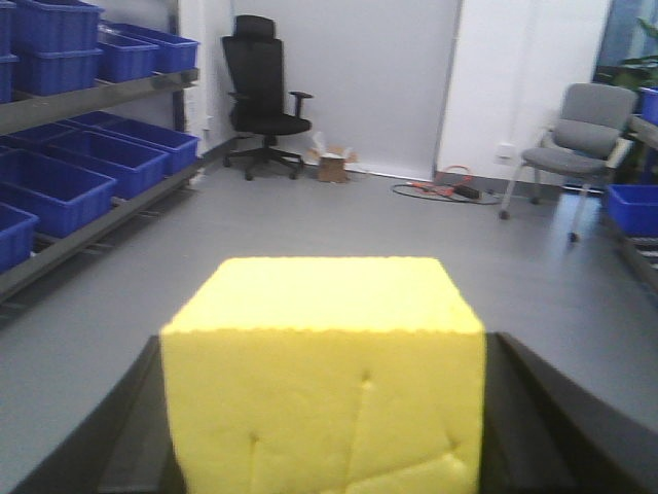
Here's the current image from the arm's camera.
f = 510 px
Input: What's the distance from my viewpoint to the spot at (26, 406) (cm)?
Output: Close to 147.2 centimetres.
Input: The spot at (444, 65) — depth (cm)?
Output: 353.2 centimetres from the camera.
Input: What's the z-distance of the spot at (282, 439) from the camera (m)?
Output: The spot at (282, 439) sits about 0.080 metres away.
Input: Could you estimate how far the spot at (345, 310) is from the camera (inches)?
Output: Its depth is about 3.2 inches.
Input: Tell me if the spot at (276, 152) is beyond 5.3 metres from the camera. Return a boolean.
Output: false
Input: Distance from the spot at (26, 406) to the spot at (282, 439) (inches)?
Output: Best guess: 67.0 inches.
